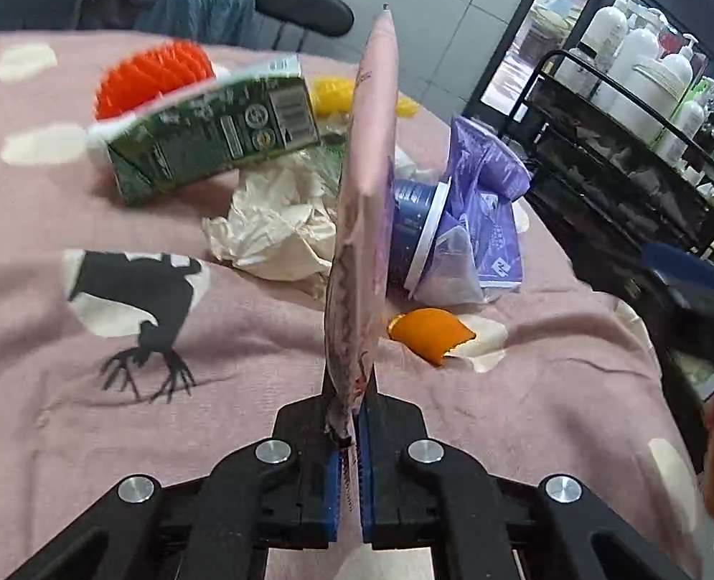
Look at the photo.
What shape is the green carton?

Rectangular box

Could you estimate how far the blue cup at <417, 225> is from the camera, in m? Tell me briefly.

The depth is 0.277 m.

how far is it the green carton at <206, 132> to the surface at <458, 244>
(Unit: m) Tell me briefly.

Estimated: 0.166 m.

the depth at the green carton at <206, 132>, in m? Tell me briefly.

It's 0.213 m away.

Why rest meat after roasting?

Resting lets the juices settle back into the meat so it stays moist when sliced.

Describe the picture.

A black gripper holds a thin pink packet above a pink patterned cloth scattered with a green carton, crumpled paper, a purple wrapper and other litter, with a rack of bottles behind.

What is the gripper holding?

A flat pink packet

